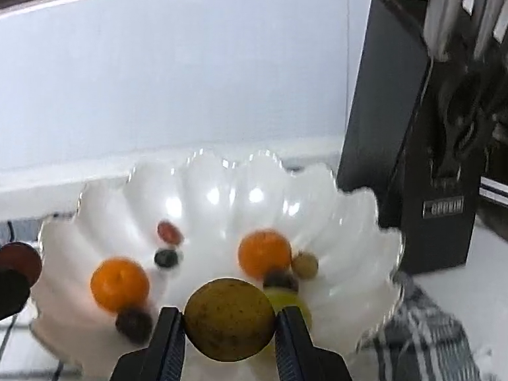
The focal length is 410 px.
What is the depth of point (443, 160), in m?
0.278
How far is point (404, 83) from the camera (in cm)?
26.1
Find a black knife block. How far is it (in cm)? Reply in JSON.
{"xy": [394, 131], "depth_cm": 29.1}
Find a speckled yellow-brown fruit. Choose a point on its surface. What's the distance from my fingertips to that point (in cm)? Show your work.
Where the fingertips would meet: at (233, 320), depth ~ 12.9 cm
Speckled yellow-brown fruit: at (229, 315), depth ~ 11.3 cm
Ahead = object depth - fingertip depth = 11.3 - 12.9 = -1.6 cm
Right of the fingertips ~ -0.1 cm
Down from the fingertips ~ -0.6 cm
Distance = sqrt(ahead**2 + right**2 + down**2) = sqrt((-1.6)**2 + (-0.1)**2 + (-0.6)**2) = 1.7 cm
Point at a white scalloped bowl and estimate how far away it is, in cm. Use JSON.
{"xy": [214, 199], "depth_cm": 40.2}
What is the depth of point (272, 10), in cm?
38.3
